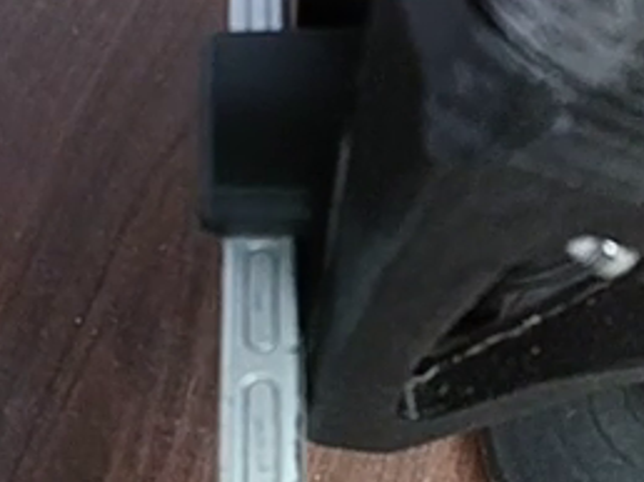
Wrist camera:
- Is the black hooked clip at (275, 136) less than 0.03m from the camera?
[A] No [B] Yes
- [A]
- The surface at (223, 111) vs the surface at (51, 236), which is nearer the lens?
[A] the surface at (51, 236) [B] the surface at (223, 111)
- [B]
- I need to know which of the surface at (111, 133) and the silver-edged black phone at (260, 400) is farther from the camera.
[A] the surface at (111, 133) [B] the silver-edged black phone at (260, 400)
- [A]
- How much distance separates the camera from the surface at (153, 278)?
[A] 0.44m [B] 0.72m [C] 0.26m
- [C]
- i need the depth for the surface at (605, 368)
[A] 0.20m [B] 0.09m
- [B]
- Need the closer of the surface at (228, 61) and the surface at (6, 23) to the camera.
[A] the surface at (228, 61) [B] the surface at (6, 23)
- [A]
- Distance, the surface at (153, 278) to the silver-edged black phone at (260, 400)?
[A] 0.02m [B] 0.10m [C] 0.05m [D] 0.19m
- [D]
